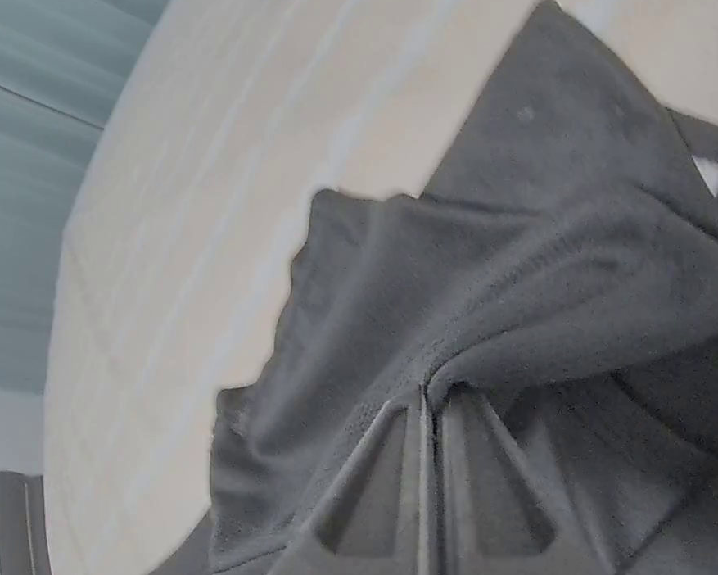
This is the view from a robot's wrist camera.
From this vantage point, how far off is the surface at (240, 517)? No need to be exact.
183 millimeters, roughly.

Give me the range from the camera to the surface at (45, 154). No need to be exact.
I'd estimate 1370 millimeters.

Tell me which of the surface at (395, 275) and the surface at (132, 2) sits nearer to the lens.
The surface at (395, 275) is nearer.

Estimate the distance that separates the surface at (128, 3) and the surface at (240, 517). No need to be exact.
About 1546 millimeters.

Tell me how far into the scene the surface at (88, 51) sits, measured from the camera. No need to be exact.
Approximately 1180 millimeters.

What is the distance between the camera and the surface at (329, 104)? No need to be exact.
The depth is 209 millimeters.

